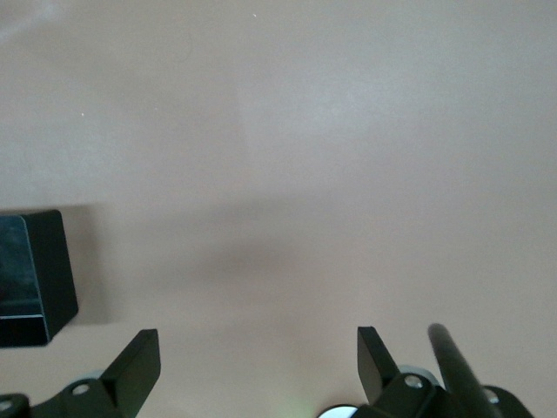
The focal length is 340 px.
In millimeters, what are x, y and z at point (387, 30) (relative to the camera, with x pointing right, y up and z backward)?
(181, 305, -565)

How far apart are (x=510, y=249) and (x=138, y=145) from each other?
719 millimetres

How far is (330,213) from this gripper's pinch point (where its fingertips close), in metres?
0.478

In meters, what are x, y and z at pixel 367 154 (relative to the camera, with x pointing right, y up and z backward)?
(0.156, 0.100, -0.605)

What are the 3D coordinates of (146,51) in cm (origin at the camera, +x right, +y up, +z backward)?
(-23.5, 27.8, -58.6)

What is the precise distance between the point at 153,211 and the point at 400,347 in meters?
0.556

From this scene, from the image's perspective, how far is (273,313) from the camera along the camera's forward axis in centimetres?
66.9

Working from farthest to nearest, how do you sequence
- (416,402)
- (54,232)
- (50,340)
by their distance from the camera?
(54,232) → (50,340) → (416,402)

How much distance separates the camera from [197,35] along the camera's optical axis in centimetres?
57.8

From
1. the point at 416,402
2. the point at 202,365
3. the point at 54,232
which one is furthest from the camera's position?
the point at 202,365

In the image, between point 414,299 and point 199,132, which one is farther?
point 414,299

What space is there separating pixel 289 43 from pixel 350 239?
14.32 inches

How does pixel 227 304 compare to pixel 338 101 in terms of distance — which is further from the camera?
pixel 227 304

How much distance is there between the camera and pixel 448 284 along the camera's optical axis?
64.4 centimetres

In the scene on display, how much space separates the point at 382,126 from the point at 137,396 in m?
0.568

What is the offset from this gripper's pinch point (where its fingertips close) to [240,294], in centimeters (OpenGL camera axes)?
(-6.8, -10.7, -50.1)

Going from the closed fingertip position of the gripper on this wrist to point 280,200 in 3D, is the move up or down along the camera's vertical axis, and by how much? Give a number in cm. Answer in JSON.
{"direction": "up", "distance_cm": 7.8}

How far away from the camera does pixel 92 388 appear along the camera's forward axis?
10.4 cm

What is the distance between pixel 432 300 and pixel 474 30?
48.7 cm

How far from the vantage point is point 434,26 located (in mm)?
561

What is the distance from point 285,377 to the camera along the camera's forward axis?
2.282 feet

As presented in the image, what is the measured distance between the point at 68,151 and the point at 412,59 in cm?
64.1

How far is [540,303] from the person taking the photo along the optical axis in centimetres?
64.4

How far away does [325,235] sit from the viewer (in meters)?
0.636

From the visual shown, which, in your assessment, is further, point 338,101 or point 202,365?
point 202,365

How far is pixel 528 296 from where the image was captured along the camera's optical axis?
642 millimetres

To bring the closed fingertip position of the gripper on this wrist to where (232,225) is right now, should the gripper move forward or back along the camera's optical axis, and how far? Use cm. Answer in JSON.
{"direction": "forward", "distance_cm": 47.5}
